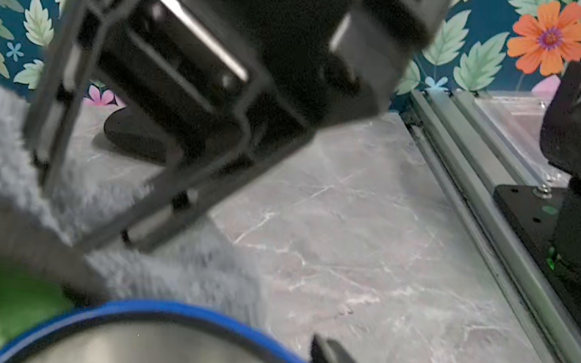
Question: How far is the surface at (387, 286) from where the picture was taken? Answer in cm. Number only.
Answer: 41.6

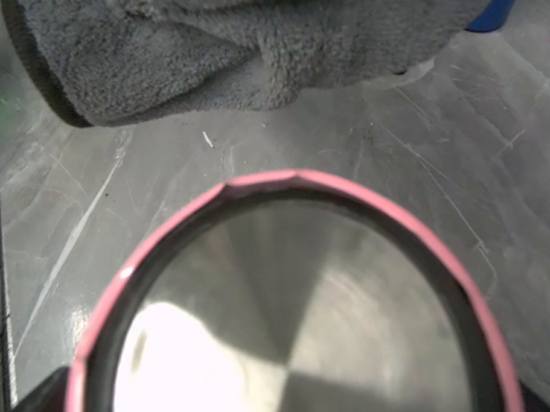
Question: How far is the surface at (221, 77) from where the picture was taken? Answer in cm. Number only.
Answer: 13.1

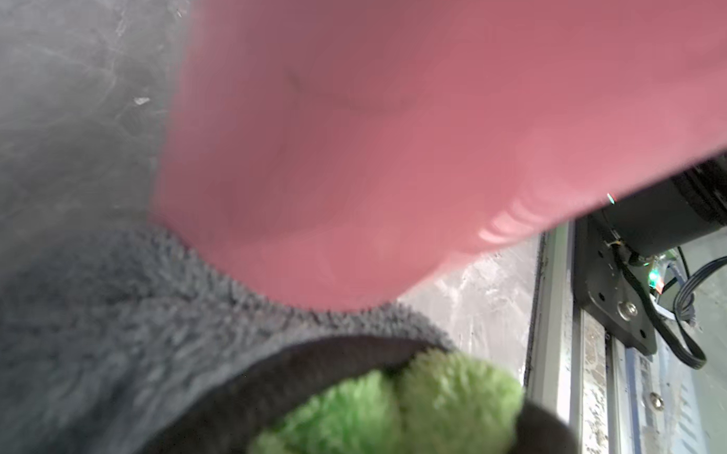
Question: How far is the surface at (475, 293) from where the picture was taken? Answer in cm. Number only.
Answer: 19.9

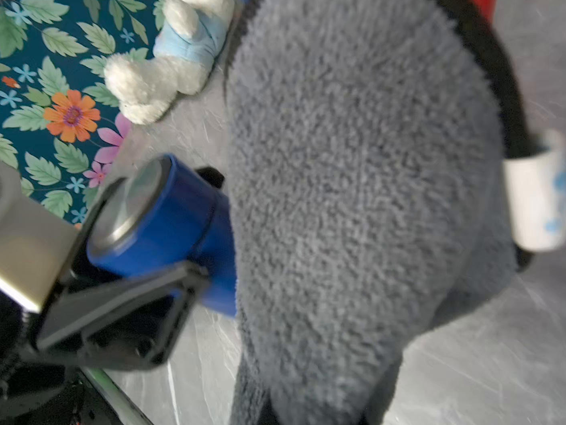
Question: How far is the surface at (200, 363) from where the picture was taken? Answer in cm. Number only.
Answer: 36.4

